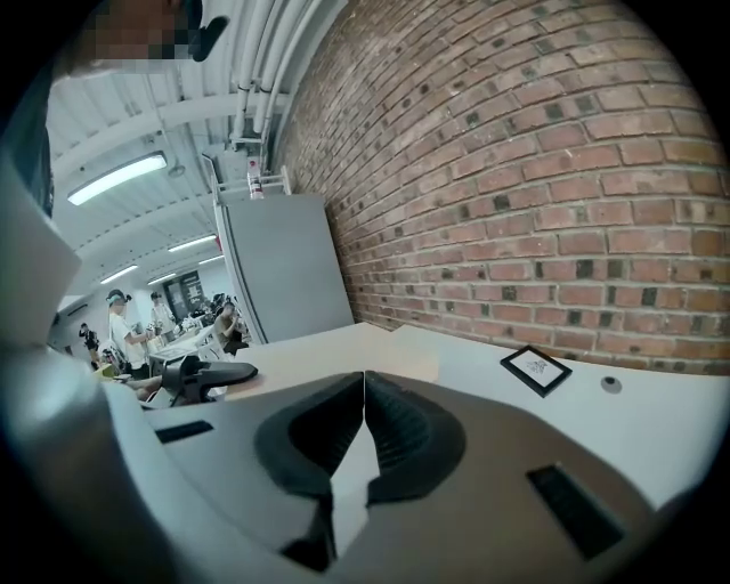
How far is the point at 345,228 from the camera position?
36.14 inches

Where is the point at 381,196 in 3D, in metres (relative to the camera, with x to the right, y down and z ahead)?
(0.070, -0.371, 0.641)

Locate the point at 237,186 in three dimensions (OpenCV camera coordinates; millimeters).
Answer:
(-993, -809, 1058)

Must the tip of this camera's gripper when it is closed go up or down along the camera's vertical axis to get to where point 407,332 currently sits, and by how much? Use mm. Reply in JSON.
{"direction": "down", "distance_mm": 128}

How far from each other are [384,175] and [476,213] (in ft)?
1.229

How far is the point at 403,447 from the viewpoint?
65 mm

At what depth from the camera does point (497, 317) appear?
426 millimetres

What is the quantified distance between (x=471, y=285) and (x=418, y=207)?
1.007ft

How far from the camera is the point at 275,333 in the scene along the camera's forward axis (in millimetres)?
772

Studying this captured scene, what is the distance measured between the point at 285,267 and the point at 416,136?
2.504 ft

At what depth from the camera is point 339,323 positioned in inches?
38.19

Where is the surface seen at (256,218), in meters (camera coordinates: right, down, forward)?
(-0.508, -0.333, 0.702)

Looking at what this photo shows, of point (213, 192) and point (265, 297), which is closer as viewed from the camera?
point (265, 297)

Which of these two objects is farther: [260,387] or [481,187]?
[481,187]

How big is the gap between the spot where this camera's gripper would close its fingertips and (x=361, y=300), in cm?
92.0

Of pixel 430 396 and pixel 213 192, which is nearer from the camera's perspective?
pixel 430 396

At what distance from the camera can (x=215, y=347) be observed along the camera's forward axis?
2.015 m

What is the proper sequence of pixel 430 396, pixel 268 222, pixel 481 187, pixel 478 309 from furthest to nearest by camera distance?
pixel 268 222 > pixel 478 309 > pixel 481 187 > pixel 430 396

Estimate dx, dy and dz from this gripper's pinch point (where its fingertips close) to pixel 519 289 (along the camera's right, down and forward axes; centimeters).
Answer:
(41.1, -5.3, 25.2)

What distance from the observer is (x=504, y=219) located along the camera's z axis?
340 mm

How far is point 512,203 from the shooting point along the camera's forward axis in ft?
1.021

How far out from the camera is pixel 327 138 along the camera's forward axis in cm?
76.9

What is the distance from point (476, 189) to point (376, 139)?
0.440 meters

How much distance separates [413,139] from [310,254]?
680mm

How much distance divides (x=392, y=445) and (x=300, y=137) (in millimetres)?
1611

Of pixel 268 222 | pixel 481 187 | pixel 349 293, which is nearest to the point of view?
pixel 481 187

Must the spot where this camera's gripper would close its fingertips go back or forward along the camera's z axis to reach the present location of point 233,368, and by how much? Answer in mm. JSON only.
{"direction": "forward", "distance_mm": 93}
